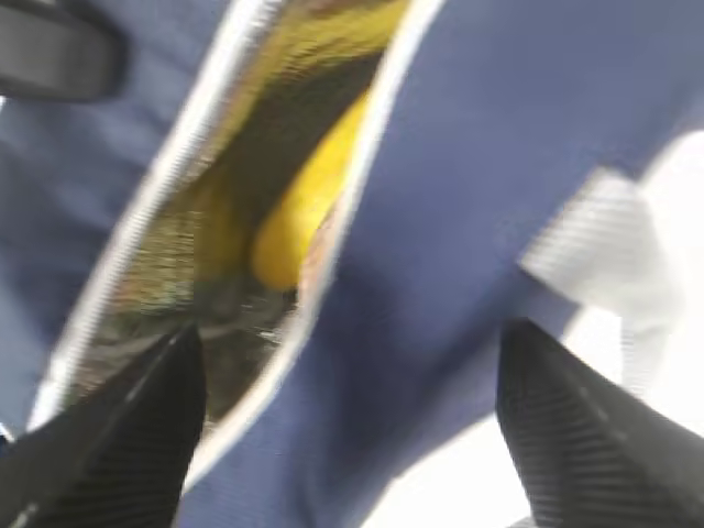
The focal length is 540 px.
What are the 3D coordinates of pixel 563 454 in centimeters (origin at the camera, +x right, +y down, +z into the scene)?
(3.4, 3.4, 8.9)

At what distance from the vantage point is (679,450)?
2.80 inches

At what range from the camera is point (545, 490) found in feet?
0.318

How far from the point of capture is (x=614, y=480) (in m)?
0.072

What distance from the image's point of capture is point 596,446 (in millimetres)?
77

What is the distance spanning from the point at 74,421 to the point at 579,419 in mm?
75

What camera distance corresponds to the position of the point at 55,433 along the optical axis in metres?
0.076

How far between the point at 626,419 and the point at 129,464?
0.074 metres

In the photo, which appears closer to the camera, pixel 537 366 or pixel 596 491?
pixel 596 491

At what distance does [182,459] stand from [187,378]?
0.015 m

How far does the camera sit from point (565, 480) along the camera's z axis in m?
0.088

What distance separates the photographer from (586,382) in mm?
90

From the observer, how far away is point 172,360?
100 millimetres

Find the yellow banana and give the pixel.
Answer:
(307,210)

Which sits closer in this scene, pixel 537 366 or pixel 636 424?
pixel 636 424

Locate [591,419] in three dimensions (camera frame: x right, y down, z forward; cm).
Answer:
(3.5, 2.6, 8.0)
